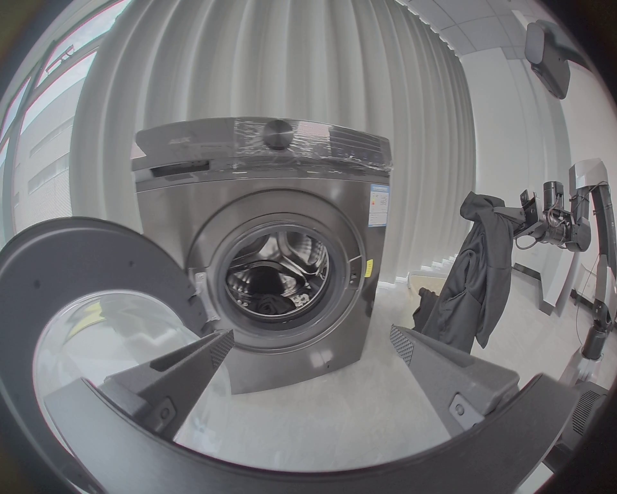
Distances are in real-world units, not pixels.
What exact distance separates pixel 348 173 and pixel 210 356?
1.241ft

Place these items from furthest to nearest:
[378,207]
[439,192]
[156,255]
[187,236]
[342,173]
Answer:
[439,192] > [378,207] > [342,173] > [187,236] > [156,255]

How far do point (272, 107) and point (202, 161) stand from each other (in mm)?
613

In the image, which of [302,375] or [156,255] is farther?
[302,375]

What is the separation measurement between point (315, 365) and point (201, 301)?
1.471 feet

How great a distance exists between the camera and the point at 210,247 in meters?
0.307

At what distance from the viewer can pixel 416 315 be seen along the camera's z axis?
48.0cm

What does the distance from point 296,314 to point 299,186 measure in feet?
1.245

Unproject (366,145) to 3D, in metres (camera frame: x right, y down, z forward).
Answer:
(0.135, -0.235, 0.341)

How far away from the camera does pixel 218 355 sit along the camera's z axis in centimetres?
7.6

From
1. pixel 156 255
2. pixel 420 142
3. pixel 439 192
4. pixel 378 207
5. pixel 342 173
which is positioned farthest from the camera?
pixel 439 192

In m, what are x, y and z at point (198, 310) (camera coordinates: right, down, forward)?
(-0.219, 0.127, 0.284)

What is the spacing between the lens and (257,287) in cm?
69.7

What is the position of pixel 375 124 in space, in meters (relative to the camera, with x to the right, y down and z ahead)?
(0.388, -0.708, 0.797)

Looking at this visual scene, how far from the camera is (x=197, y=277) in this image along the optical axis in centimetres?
31.5

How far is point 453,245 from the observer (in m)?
1.533

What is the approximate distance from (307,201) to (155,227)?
31.3cm

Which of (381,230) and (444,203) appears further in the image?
(444,203)

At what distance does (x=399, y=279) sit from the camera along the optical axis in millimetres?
1260

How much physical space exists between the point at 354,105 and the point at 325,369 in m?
1.236

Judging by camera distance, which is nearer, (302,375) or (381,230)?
(381,230)

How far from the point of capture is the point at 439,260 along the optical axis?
147.5 centimetres

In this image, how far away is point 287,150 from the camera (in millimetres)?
285
